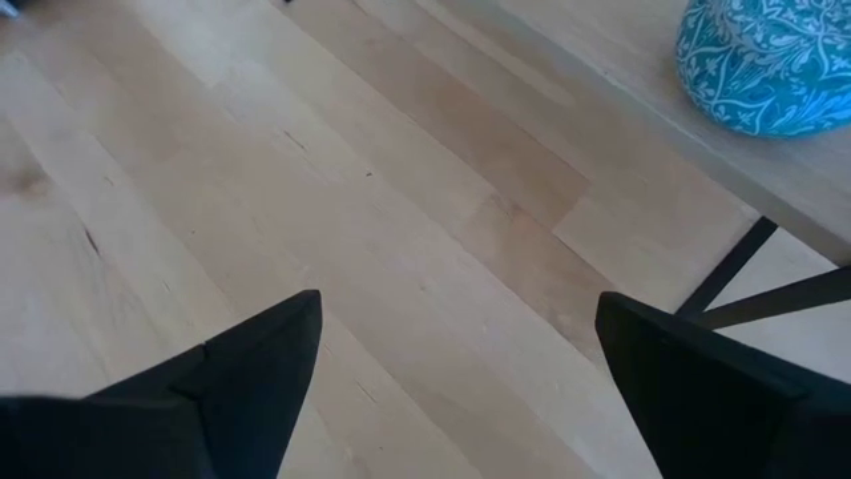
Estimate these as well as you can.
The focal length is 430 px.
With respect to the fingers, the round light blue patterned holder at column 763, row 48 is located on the right.
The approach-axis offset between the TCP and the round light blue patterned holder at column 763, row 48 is 3 centimetres.
